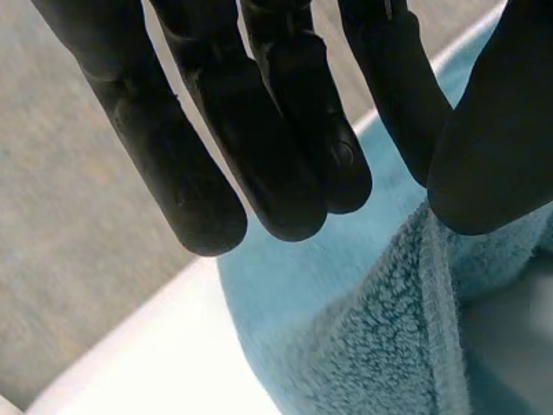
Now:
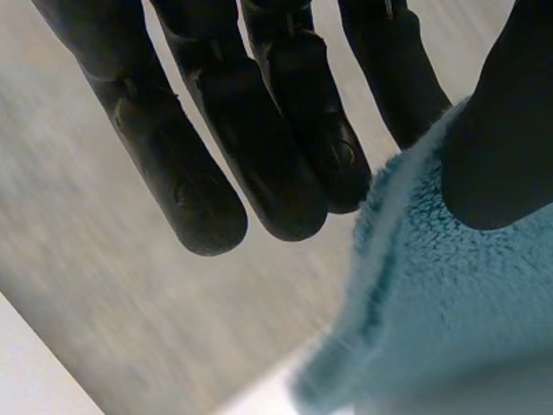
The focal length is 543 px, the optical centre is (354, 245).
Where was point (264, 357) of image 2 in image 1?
[120, 304]
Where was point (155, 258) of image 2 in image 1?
out of view
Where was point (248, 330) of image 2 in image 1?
[102, 281]
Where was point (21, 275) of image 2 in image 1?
out of view
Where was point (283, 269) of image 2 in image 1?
[128, 223]
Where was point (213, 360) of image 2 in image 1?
[71, 311]
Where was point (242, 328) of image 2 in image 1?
[95, 280]
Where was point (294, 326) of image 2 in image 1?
[145, 273]
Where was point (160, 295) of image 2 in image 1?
[10, 257]
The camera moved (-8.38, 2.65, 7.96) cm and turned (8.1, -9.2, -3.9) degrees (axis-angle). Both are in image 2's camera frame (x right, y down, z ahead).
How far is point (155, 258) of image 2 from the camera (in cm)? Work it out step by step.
Same point in image 1: out of view, so can't triangulate
Estimated depth ≈ 56.2 cm
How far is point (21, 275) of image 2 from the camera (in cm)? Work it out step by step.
Same point in image 1: out of view, so can't triangulate
Estimated depth ≈ 54.5 cm
